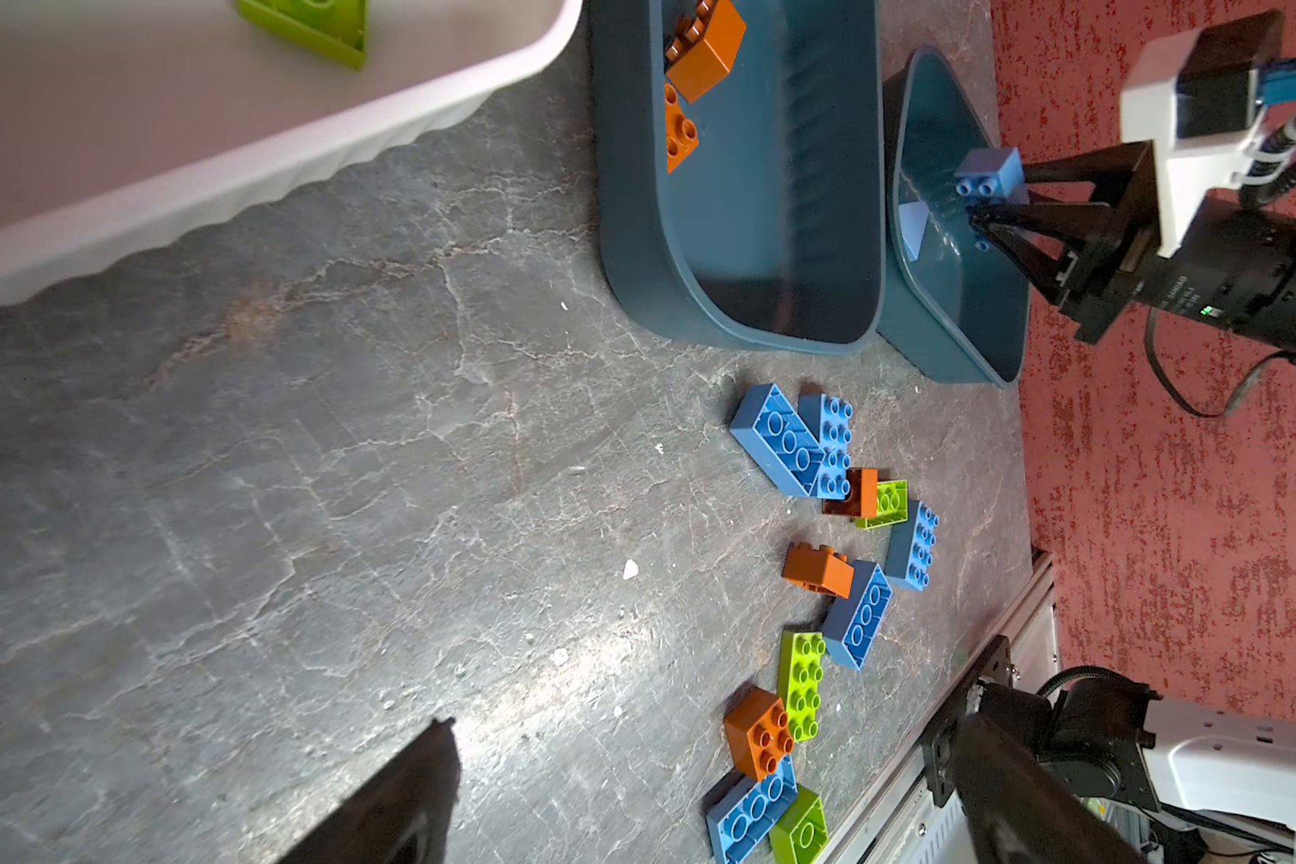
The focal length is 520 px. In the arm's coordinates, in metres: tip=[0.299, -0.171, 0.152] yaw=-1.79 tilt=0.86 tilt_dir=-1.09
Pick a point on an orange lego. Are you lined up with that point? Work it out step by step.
Orange lego: pixel (760, 740)
Spot straight below the gripper: (455, 609)
Offset right in the picture ≈ 0.156 m
Offset up in the picture ≈ -0.088 m
Picture right, in the arm's axes = (cos(yaw), sin(yaw)) = (cos(-1.79), sin(-1.79)) = (-0.217, -0.976)
Picture up, in the arm's axes = (-sin(yaw), cos(yaw)) = (0.976, -0.217)
Move = offset right × picture right + offset up × picture up = 0.156 × (-0.217, -0.976) + (-0.088) × (0.976, -0.217) = (-0.120, -0.133) m
Goal = tip + move = (0.299, -0.171) + (-0.120, -0.133) = (0.179, -0.304) m
Length of the move = √((-0.120)² + (-0.133)²) = 0.179 m
Lined up (within 0.02 m)? 0.179 ≥ 0.02, so no
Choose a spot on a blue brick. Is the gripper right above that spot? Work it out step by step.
Blue brick: pixel (770, 430)
Spot straight below the gripper: (455, 609)
Offset right in the picture ≈ 0.169 m
Offset up in the picture ≈ 0.075 m
Picture right, in the arm's axes = (cos(yaw), sin(yaw)) = (cos(-1.79), sin(-1.79)) = (-0.217, -0.976)
Picture up, in the arm's axes = (-sin(yaw), cos(yaw)) = (0.976, -0.217)
Move = offset right × picture right + offset up × picture up = 0.169 × (-0.217, -0.976) + 0.075 × (0.976, -0.217) = (0.037, -0.181) m
Goal = tip + move = (0.299, -0.171) + (0.037, -0.181) = (0.336, -0.352) m
Length of the move = √(0.037² + (-0.181)²) = 0.185 m
Lined up (within 0.02 m)? 0.185 ≥ 0.02, so no
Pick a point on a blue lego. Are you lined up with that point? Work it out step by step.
Blue lego: pixel (755, 804)
Spot straight below the gripper: (455, 609)
Offset right in the picture ≈ 0.171 m
Offset up in the picture ≈ -0.135 m
Picture right, in the arm's axes = (cos(yaw), sin(yaw)) = (cos(-1.79), sin(-1.79)) = (-0.217, -0.976)
Picture up, in the arm's axes = (-sin(yaw), cos(yaw)) = (0.976, -0.217)
Move = offset right × picture right + offset up × picture up = 0.171 × (-0.217, -0.976) + (-0.135) × (0.976, -0.217) = (-0.169, -0.138) m
Goal = tip + move = (0.299, -0.171) + (-0.169, -0.138) = (0.130, -0.309) m
Length of the move = √((-0.169)² + (-0.138)²) = 0.218 m
Lined up (within 0.02 m)? 0.218 ≥ 0.02, so no
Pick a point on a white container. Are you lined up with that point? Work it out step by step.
White container: pixel (156, 116)
Spot straight below the gripper: (455, 609)
Offset right in the picture ≈ -0.084 m
Offset up in the picture ≈ 0.144 m
Picture right, in the arm's axes = (cos(yaw), sin(yaw)) = (cos(-1.79), sin(-1.79)) = (-0.217, -0.976)
Picture up, in the arm's axes = (-sin(yaw), cos(yaw)) = (0.976, -0.217)
Move = offset right × picture right + offset up × picture up = -0.084 × (-0.217, -0.976) + 0.144 × (0.976, -0.217) = (0.159, 0.051) m
Goal = tip + move = (0.299, -0.171) + (0.159, 0.051) = (0.458, -0.120) m
Length of the move = √(0.159² + 0.051²) = 0.167 m
Lined up (within 0.02 m)? 0.167 ≥ 0.02, so no
